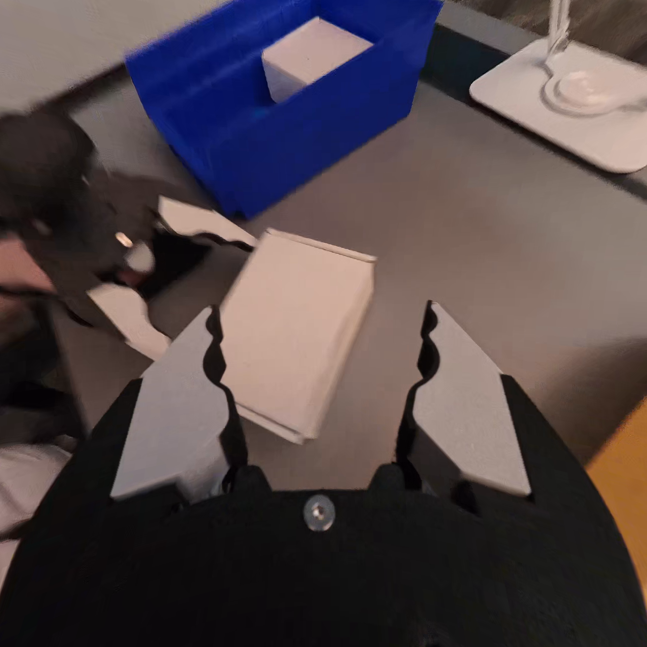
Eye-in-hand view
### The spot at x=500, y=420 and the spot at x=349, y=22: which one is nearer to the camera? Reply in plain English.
The spot at x=500, y=420, by the look of it.

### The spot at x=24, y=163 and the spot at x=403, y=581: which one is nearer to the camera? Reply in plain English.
The spot at x=403, y=581, by the look of it.

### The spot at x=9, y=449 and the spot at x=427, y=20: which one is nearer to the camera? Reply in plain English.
The spot at x=427, y=20, by the look of it.

